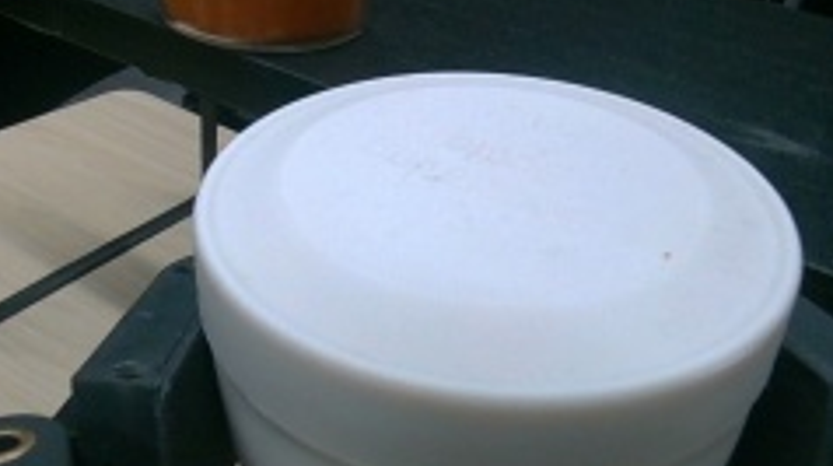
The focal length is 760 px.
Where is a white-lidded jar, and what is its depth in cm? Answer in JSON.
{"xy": [498, 257], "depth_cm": 6.7}
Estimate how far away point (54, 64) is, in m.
1.564
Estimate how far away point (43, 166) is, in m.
0.536
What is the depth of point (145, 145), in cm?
58.0
